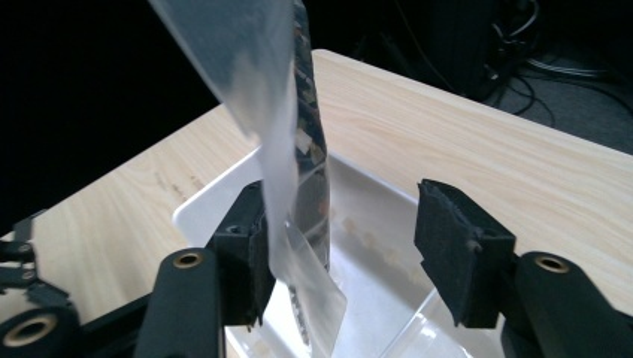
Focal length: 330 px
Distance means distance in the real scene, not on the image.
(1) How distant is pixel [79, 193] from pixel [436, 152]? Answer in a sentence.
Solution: From pixel [436, 152] to pixel [79, 193] it is 46.6cm.
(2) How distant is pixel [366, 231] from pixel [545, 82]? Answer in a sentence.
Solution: From pixel [545, 82] to pixel [366, 231] it is 155.1cm.
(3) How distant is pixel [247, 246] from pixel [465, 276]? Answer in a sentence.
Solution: From pixel [465, 276] to pixel [247, 246] it is 4.9cm.
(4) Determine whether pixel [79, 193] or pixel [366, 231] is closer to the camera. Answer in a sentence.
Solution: Out of pixel [79, 193] and pixel [366, 231], closest to the camera is pixel [366, 231].
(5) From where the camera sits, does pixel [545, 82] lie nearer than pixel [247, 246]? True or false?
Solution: false
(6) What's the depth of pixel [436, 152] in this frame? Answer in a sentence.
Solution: The range from the camera to pixel [436, 152] is 35.8cm.
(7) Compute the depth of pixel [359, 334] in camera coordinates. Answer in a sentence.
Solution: The distance between the lens and pixel [359, 334] is 24.5cm.
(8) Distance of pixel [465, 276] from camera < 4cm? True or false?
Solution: false
